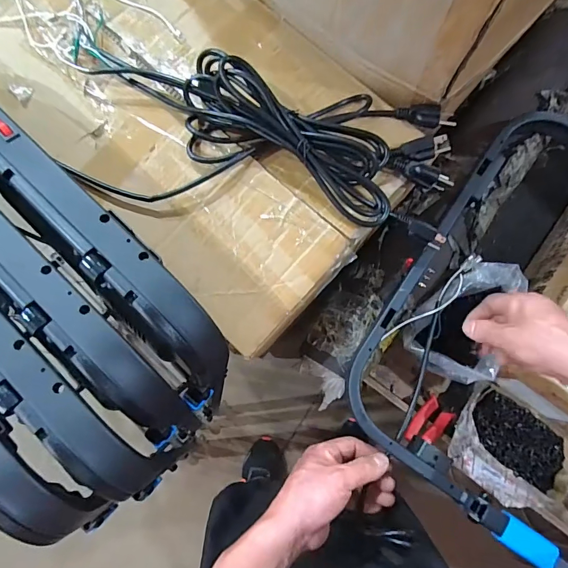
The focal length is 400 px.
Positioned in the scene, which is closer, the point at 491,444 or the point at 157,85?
the point at 157,85

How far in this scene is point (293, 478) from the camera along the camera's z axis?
0.426 metres

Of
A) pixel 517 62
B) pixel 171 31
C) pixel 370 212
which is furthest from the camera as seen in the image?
pixel 517 62

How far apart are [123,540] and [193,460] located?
0.470 m

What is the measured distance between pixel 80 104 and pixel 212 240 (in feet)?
0.773

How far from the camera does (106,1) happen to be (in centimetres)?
49.3

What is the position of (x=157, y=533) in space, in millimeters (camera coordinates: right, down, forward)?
(-379, 747, 1185)

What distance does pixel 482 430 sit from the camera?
622mm

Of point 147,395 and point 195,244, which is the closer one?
point 147,395

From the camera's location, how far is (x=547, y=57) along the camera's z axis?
0.567 metres

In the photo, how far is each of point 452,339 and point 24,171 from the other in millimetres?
592

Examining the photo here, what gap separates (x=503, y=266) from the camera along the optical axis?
0.550 metres

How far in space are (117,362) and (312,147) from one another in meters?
0.287

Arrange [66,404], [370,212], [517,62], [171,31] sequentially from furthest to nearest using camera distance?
1. [517,62]
2. [171,31]
3. [370,212]
4. [66,404]

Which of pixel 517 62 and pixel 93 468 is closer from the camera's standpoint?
pixel 93 468

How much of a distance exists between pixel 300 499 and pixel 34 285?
0.326m

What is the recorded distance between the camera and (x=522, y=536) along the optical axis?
403mm

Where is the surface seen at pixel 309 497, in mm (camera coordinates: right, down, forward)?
(27, 220, 408)

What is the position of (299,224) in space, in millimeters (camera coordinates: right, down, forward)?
(17, -67, 442)

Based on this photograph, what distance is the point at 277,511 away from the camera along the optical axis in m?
0.403

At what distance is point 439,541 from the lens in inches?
59.68

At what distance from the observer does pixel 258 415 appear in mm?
1314

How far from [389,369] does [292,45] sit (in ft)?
1.787
